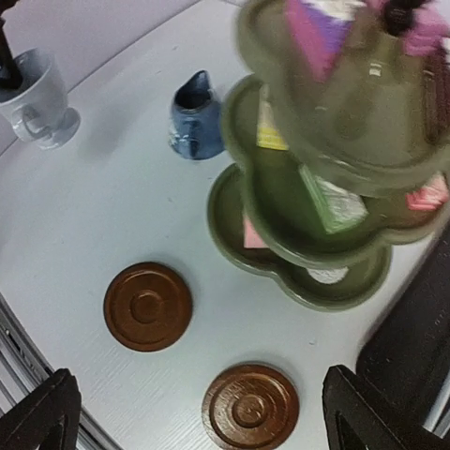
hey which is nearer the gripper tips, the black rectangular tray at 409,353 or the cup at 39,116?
The cup
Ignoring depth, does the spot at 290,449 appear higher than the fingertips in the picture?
No
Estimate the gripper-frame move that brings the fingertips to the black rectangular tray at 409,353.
Right: 10.1 inches, down: 7.7 inches, forward: 6.0 inches
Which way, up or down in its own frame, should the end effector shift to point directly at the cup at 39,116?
Up
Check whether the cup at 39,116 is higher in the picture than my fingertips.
Yes
